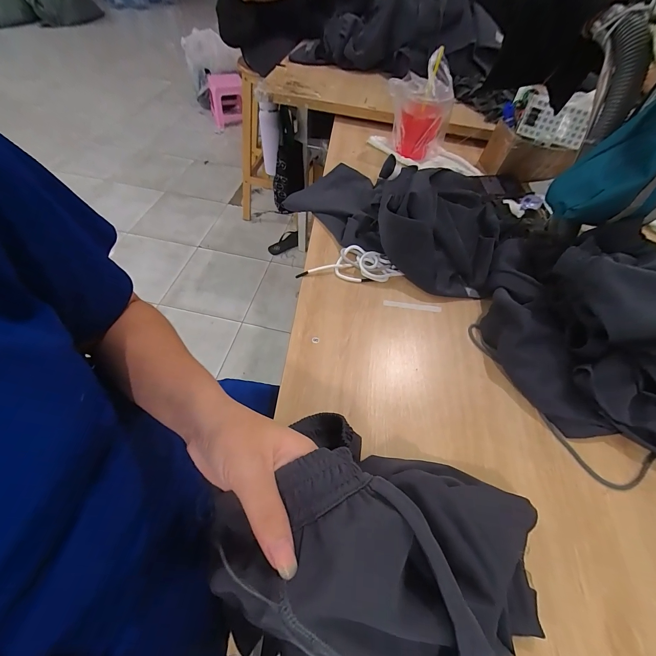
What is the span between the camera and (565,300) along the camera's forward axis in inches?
17.29

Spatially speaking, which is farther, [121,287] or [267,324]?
[267,324]

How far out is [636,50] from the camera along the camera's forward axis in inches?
16.80

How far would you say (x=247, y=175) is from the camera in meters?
1.636

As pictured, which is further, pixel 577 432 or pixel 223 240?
pixel 223 240

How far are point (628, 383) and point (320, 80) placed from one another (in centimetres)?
100.6

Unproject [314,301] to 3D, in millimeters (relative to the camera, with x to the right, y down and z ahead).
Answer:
(-22, -45, 513)

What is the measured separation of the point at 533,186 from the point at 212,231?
1.573 m

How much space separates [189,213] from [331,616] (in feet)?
6.803

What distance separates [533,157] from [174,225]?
184.8cm

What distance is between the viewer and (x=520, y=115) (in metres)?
0.678

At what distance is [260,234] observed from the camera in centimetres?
174.5

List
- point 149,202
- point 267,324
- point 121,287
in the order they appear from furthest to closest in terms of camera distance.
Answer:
point 149,202
point 267,324
point 121,287

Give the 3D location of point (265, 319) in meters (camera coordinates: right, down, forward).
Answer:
(-0.282, -0.038, 1.370)

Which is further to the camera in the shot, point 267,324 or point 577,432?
point 267,324

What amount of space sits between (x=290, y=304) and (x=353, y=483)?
1225mm

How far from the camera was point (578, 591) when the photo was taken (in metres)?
0.316

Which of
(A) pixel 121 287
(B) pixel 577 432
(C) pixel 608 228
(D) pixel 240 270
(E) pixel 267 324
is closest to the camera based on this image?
(A) pixel 121 287

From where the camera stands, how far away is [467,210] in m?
0.526

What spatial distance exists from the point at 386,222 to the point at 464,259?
0.157 meters

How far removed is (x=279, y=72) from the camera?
92.5 cm

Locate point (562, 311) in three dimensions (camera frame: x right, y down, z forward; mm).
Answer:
(349, -24, 453)

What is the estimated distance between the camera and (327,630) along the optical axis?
0.512 feet
